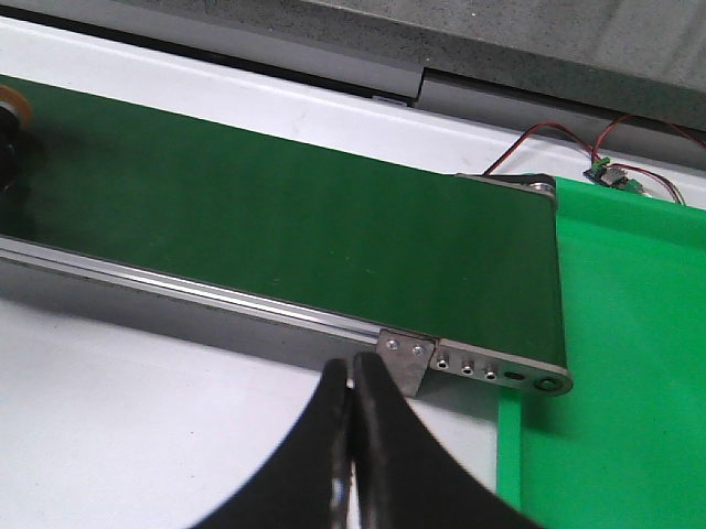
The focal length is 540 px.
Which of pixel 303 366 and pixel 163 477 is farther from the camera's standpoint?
pixel 303 366

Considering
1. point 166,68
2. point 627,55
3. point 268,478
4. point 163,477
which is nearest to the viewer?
point 268,478

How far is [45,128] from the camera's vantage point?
384 millimetres

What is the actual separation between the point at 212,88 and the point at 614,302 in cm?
42.1

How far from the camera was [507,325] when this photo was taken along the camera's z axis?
1.063ft

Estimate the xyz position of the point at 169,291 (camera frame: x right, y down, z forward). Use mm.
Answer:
(-106, 24, 322)

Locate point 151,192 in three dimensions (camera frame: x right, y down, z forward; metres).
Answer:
(-0.130, -0.039, 0.358)

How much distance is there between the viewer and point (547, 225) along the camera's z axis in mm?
384

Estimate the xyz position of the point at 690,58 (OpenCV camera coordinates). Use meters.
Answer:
(0.325, -0.184, 0.522)

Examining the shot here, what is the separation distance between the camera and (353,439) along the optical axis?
0.302ft

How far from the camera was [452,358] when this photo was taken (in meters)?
0.314

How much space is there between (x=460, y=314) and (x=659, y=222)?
256 mm

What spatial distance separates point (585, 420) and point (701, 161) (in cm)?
34.8

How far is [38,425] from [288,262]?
6.81 inches

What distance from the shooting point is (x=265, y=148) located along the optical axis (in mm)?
402

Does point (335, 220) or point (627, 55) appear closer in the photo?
point (335, 220)

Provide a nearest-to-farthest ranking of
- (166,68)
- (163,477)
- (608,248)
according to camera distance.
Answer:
(163,477) < (608,248) < (166,68)

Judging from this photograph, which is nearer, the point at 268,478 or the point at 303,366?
the point at 268,478

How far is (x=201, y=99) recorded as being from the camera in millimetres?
538

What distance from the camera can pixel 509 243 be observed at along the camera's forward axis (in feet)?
1.211

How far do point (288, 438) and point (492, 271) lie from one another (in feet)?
0.947

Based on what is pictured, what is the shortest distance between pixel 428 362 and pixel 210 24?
1.366 feet

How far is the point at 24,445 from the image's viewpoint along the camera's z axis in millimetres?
312
